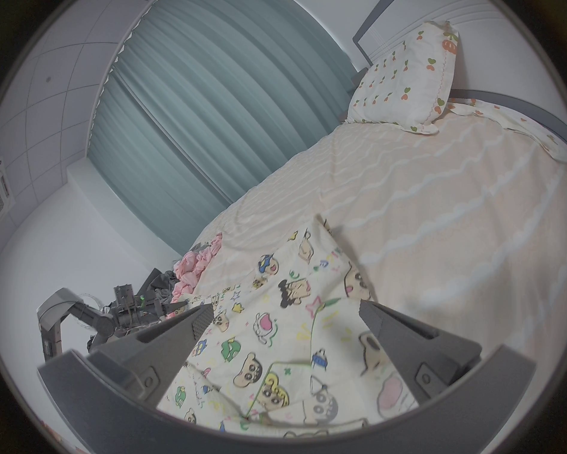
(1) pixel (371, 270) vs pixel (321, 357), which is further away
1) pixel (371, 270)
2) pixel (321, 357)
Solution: 1) pixel (371, 270)
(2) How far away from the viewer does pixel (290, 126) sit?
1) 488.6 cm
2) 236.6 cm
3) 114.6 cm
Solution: 3) 114.6 cm
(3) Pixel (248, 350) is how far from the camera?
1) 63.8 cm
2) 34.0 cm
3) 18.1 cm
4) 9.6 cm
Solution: 3) 18.1 cm
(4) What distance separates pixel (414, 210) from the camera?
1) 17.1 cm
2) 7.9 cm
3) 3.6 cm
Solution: 1) 17.1 cm
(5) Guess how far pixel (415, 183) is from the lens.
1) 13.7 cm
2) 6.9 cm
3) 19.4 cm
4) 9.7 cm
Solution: 3) 19.4 cm
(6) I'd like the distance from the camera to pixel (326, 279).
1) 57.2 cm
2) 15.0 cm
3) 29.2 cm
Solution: 2) 15.0 cm
